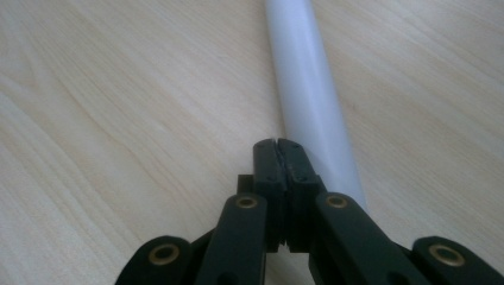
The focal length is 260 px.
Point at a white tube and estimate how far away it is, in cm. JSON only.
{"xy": [315, 128], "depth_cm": 9.8}
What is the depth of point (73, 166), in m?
0.126
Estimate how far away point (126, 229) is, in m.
0.115
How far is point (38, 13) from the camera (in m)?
0.159
